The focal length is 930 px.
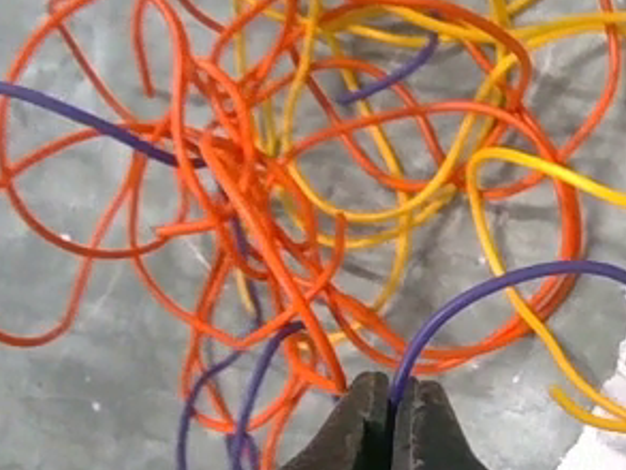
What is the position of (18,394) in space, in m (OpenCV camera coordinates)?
(-0.079, 0.043, 0.261)

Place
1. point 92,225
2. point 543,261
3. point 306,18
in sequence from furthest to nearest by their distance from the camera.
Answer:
point 92,225
point 306,18
point 543,261

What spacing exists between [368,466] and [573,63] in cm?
9.9

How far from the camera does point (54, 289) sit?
0.836ft

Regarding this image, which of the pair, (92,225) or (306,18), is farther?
(92,225)

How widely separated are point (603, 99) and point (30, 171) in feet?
0.53

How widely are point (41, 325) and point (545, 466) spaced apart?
14.5 centimetres

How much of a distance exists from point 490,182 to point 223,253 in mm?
67

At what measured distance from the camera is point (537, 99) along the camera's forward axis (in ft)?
0.58

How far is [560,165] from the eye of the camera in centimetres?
16.9

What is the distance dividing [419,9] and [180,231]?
7.3cm

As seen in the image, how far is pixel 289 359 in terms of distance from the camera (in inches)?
7.53

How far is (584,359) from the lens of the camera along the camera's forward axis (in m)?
0.17

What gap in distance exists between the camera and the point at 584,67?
172mm

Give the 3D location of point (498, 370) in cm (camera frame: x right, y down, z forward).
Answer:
(3.7, 2.7, 17.8)

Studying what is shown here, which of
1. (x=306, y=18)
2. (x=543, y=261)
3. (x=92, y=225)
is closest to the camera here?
(x=543, y=261)

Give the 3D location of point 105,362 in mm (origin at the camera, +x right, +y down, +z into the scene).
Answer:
(-51, 32, 242)

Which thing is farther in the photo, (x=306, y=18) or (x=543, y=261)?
(x=306, y=18)

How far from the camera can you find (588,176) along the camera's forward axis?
170 millimetres

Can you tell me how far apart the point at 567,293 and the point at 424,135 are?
0.147ft

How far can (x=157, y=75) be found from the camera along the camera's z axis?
0.775ft

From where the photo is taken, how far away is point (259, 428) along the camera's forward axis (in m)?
0.21
